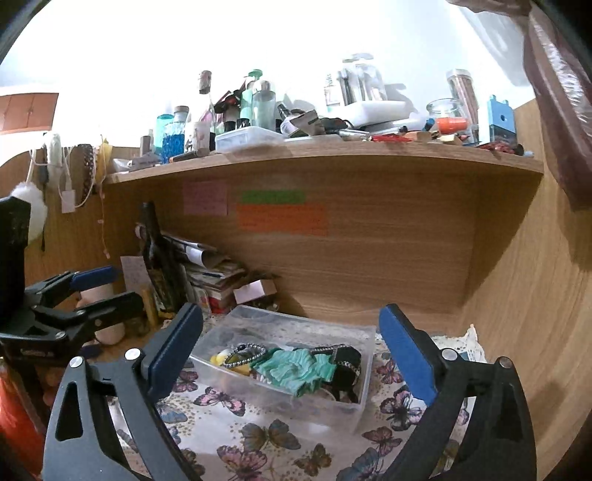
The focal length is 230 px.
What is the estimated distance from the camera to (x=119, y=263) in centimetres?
43.5

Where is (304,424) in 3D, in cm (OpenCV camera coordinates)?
(1.9, 24.2, 23.7)

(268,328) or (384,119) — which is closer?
(384,119)

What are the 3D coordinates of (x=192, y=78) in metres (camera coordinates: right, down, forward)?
(-0.288, -0.491, 0.495)

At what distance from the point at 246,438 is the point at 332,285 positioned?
0.350 meters

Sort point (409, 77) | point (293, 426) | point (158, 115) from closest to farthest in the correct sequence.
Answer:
point (293, 426) < point (409, 77) < point (158, 115)

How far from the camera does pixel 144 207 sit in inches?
14.77

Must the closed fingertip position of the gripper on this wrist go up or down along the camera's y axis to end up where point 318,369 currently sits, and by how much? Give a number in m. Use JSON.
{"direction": "down", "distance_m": 0.117}

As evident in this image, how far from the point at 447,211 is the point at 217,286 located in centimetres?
48.7

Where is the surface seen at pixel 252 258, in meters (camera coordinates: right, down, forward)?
(-0.090, 0.032, 0.534)

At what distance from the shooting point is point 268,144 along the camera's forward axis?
0.773 feet

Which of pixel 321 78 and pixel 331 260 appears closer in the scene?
pixel 321 78

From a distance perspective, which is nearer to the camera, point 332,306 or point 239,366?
point 239,366

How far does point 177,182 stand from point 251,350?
0.474 meters

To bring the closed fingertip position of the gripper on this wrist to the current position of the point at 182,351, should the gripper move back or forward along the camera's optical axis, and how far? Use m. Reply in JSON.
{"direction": "back", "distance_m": 0.047}

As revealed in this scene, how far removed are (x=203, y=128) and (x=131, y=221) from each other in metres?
0.333

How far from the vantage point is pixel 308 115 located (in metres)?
0.200

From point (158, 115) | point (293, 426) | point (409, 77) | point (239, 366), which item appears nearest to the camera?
point (293, 426)

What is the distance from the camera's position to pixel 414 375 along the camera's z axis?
68 mm

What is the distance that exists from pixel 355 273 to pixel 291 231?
6.40 inches

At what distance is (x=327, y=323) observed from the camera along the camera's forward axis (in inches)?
14.16

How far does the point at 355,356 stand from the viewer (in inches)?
11.65

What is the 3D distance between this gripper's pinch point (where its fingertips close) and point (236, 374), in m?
0.191

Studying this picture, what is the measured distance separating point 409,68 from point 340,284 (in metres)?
0.506

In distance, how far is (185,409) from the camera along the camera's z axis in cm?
24.5

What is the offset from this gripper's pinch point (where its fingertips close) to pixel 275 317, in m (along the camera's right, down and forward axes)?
(-0.027, 0.094, 0.270)

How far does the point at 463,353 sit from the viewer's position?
0.951 feet
